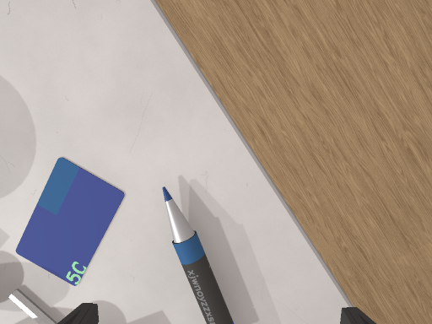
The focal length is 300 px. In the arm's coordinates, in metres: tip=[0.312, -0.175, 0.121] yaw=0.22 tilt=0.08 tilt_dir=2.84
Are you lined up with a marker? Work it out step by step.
Marker: at (197, 266)
Spot straight below the gripper: (227, 231)
Error right in the picture ≈ -0.019 m
Error up in the picture ≈ -0.018 m
Picture right, in the arm's axes = (cos(yaw), sin(yaw)) = (cos(0.22), sin(0.22)) = (0.976, 0.218)
Picture up, in the arm's axes = (-sin(yaw), cos(yaw)) = (-0.218, 0.976)
Move = error right × picture right + error up × picture up = -0.019 × (0.976, 0.218) + (-0.018) × (-0.218, 0.976) = (-0.015, -0.022) m
Goal = tip + move = (0.312, -0.175) + (-0.015, -0.022) = (0.297, -0.197) m
Length of the move = √((-0.015)² + (-0.022)²) = 0.027 m
Lined up (within 0.02 m)? 0.027 ≥ 0.02, so no
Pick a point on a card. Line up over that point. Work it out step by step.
Card: at (69, 221)
Spot straight below the gripper: (227, 231)
Error right in the picture ≈ -0.116 m
Error up in the picture ≈ 0.002 m
Picture right, in the arm's axes = (cos(yaw), sin(yaw)) = (cos(0.22), sin(0.22)) = (0.976, 0.218)
Picture up, in the arm's axes = (-sin(yaw), cos(yaw)) = (-0.218, 0.976)
Move = error right × picture right + error up × picture up = -0.116 × (0.976, 0.218) + 0.002 × (-0.218, 0.976) = (-0.114, -0.023) m
Goal = tip + move = (0.312, -0.175) + (-0.114, -0.023) = (0.198, -0.198) m
Length of the move = √((-0.114)² + (-0.023)²) = 0.116 m
Already lined up (within 0.02 m)? 0.116 ≥ 0.02, so no
